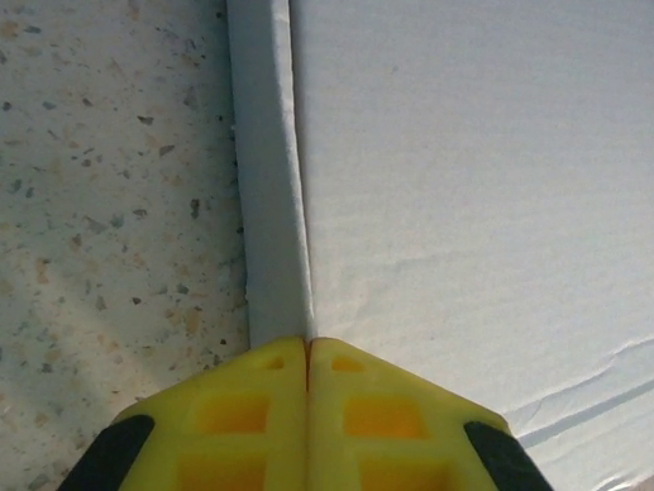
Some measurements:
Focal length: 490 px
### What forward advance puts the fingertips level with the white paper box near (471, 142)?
around 4.2 centimetres

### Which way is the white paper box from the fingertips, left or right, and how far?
3.8 centimetres to the right

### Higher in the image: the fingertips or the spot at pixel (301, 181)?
the spot at pixel (301, 181)

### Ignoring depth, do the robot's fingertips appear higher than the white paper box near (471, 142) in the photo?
no

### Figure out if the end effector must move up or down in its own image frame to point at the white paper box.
up

